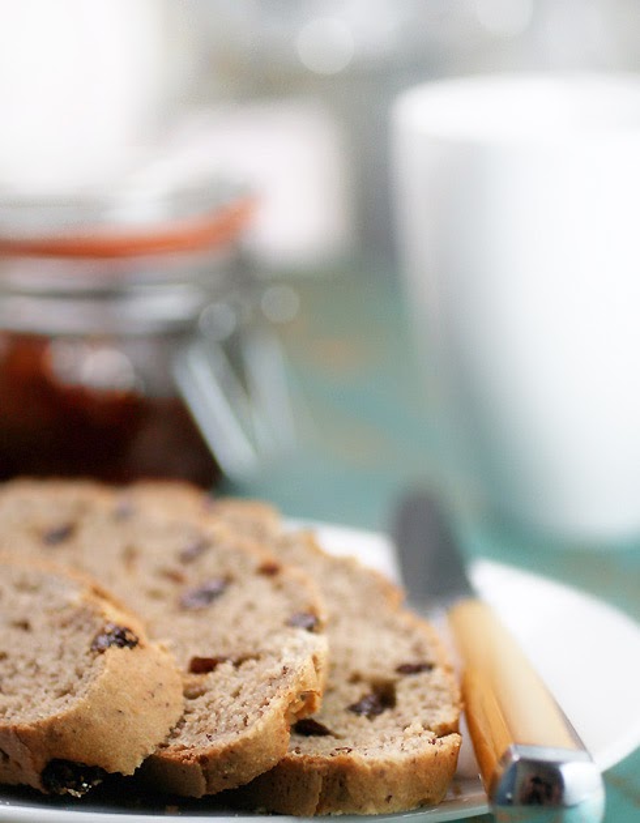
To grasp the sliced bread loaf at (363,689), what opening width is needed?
7.6 centimetres wide.

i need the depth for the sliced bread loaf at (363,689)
42.0 centimetres, roughly.

